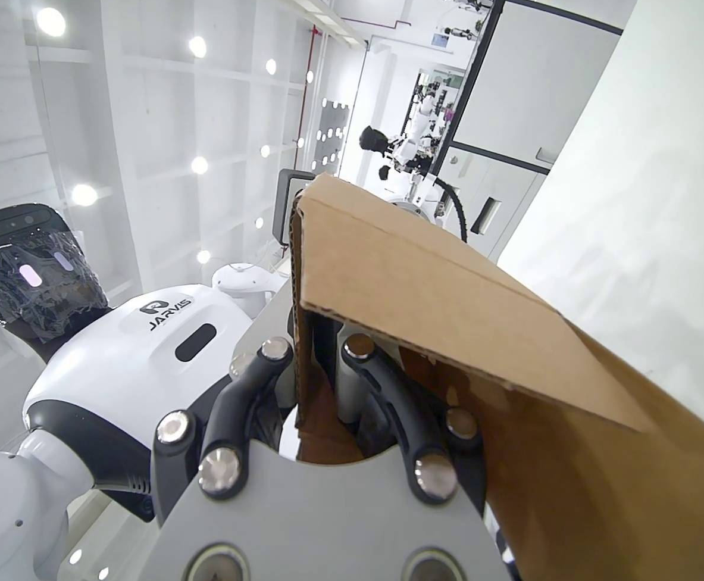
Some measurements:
### what is distance of point 601,221 to the camera
Answer in cm.
39 centimeters

### Find the real distance, not the image one, between point 18,290 and point 463,15. Answer in cm.
718 centimeters

### Point 463,15 or point 18,290: which one is nearer the camera?
Point 18,290

